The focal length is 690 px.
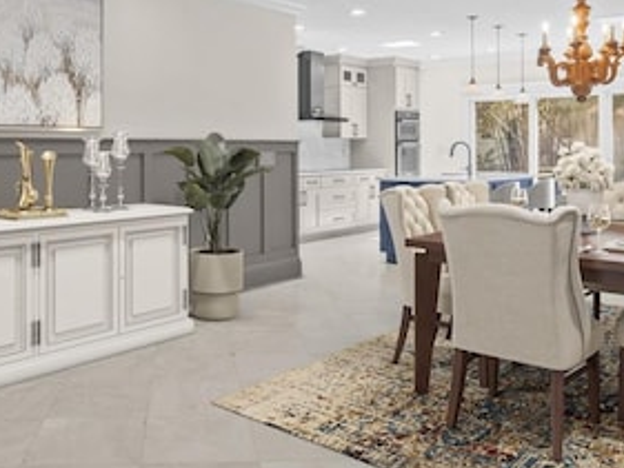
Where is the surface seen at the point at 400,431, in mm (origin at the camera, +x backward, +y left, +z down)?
(-3082, -344, 803)

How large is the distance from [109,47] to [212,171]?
3.67ft

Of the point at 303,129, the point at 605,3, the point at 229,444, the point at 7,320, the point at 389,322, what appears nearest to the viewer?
the point at 229,444

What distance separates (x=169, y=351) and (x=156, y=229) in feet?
2.45

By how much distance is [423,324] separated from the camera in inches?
136

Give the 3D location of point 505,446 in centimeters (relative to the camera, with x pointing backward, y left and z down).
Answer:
(-300, -73, 82)

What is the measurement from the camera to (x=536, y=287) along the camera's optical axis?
2.83 m

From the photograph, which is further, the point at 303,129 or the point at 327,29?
the point at 303,129

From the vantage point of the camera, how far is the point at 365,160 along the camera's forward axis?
1047 centimetres

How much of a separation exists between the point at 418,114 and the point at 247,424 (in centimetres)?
838

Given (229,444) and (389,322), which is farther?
(389,322)

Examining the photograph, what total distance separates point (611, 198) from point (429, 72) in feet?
20.5

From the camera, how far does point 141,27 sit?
4.72 meters

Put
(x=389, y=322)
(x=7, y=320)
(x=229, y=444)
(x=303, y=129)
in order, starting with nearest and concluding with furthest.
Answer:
(x=229, y=444)
(x=7, y=320)
(x=389, y=322)
(x=303, y=129)

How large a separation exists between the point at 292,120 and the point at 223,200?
5.61 ft

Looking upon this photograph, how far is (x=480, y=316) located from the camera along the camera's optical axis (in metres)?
2.99

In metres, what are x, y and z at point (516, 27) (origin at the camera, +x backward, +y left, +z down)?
(-7.75, -2.19, -2.28)

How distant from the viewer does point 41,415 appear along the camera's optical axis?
3.05m

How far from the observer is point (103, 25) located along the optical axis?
14.4ft

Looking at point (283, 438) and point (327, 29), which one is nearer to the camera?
point (283, 438)

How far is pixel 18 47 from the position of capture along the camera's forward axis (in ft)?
12.7

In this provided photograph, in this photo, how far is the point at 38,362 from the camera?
3543mm

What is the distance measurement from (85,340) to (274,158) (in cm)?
263
